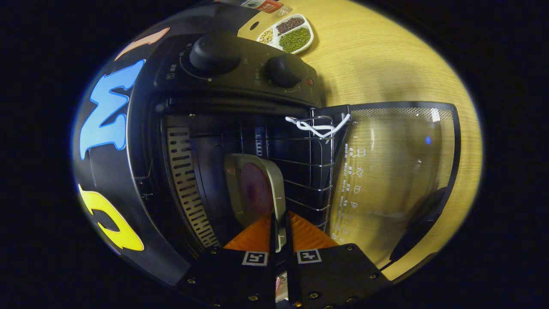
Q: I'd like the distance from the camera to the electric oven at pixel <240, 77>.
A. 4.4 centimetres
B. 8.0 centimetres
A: B
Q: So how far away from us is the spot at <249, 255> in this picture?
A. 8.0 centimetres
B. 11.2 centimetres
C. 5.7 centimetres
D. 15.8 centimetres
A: C
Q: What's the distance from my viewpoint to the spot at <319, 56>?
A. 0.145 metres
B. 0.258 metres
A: A
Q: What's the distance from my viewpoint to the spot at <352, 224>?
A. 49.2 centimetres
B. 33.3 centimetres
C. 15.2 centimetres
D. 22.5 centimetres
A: C
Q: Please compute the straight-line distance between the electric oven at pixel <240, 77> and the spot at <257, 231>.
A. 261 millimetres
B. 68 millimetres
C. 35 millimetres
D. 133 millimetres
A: D
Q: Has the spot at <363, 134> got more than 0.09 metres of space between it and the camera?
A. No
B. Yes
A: B
